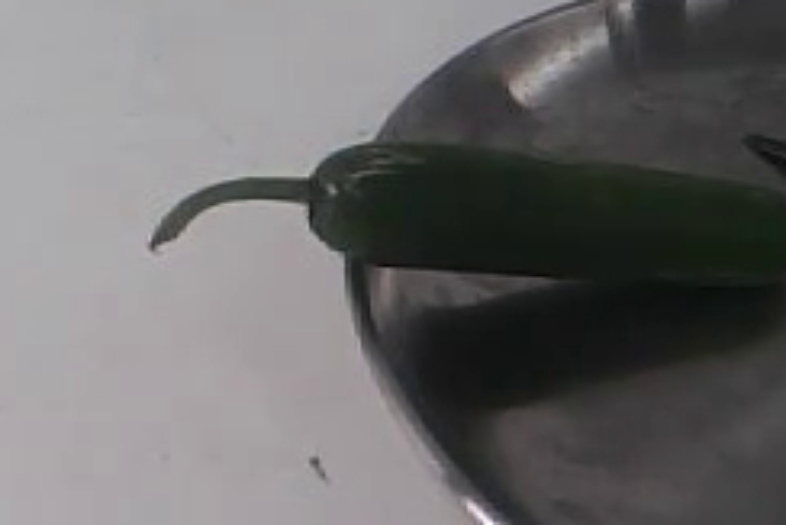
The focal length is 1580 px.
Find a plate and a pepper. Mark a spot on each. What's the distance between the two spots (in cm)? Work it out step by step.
Plate: at (748, 516), depth ~ 29.3 cm
Pepper: at (558, 217), depth ~ 32.3 cm
Offset in the image plane ~ 6.4 cm
Depth offset = 32.3 - 29.3 = 3.0 cm
Distance = sqrt(offset in the image plane**2 + depth offset**2) = sqrt(6.4**2 + 3.0**2) = 7.1 cm
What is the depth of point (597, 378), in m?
0.324
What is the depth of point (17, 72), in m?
0.422
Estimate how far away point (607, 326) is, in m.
0.336
